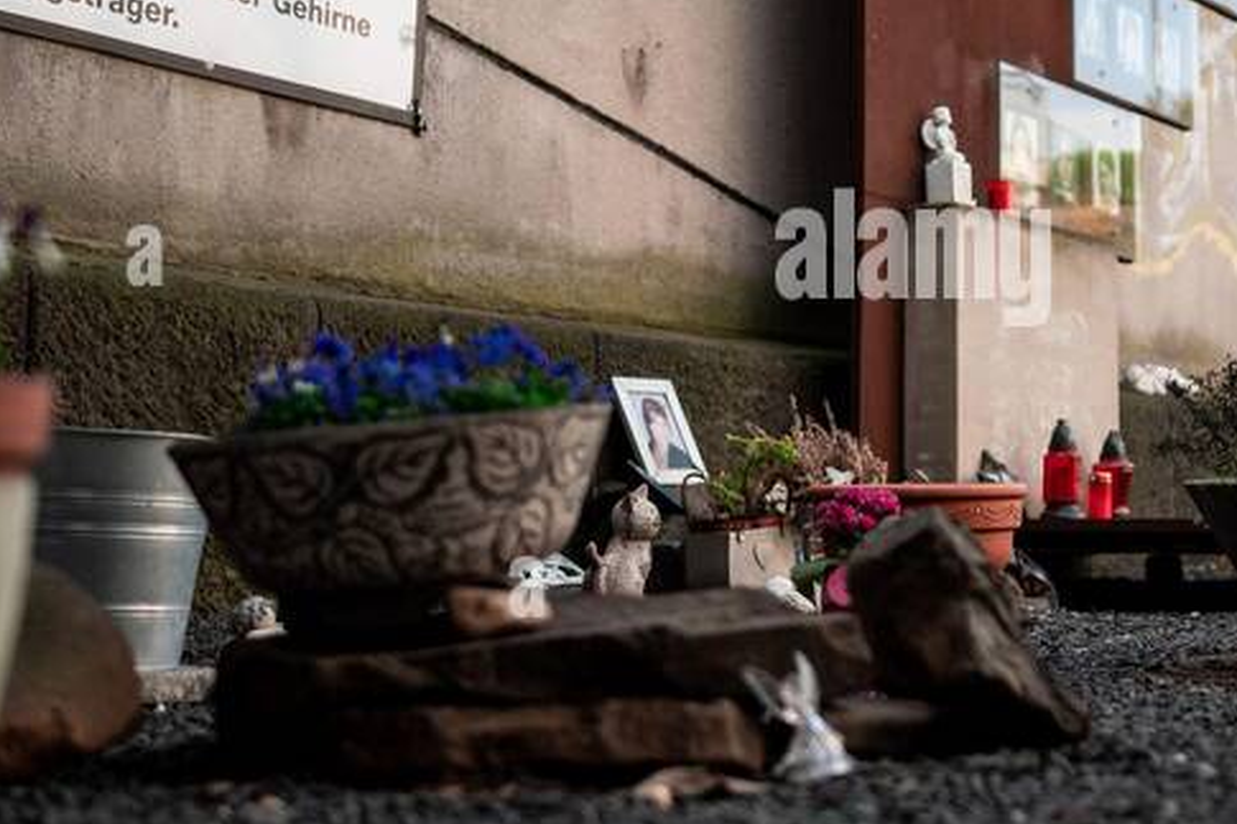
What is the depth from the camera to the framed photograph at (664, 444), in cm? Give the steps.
Opposite edges: (625, 375), (673, 498)
Physical size parallel to the image plane ≈ 35.7 cm
Size in the image = √((673 − 625)² + (498 − 375)²) = 132 px
Focal length ≈ 2000 px
Distance = focal length × physical size ÷ size in the image = 2000 × 35.7 ÷ 132 = 540.9 cm
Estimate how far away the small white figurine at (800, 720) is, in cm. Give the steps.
Opposite edges: (792, 657), (828, 782)
Physical size parallel to the image plane ≈ 17.6 cm
Size in the image = √((828 − 792)² + (782 − 657)²) = 130 px
Distance = focal length × physical size ÷ size in the image = 2000 × 17.6 ÷ 130 = 270.8 cm
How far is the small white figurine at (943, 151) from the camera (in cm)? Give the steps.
Opposite edges: (942, 105), (950, 209)
Physical size parallel to the image plane ≈ 33.3 cm
Size in the image = √((950 − 942)² + (209 − 105)²) = 104 px
Distance = focal length × physical size ÷ size in the image = 2000 × 33.3 ÷ 104 = 640.4 cm
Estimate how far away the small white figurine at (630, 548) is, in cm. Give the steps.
Opposite edges: (639, 486), (615, 597)
Physical size parallel to the image plane ≈ 26.4 cm
Size in the image = √((639 − 615)² + (597 − 486)²) = 114 px
Distance = focal length × physical size ÷ size in the image = 2000 × 26.4 ÷ 114 = 463.2 cm
